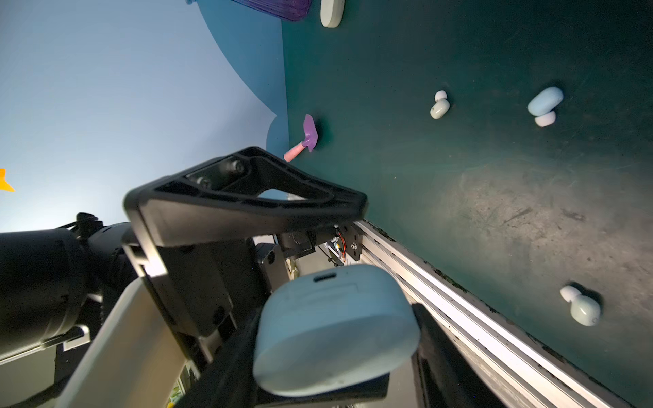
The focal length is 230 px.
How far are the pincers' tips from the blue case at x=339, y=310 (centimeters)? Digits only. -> 2.9
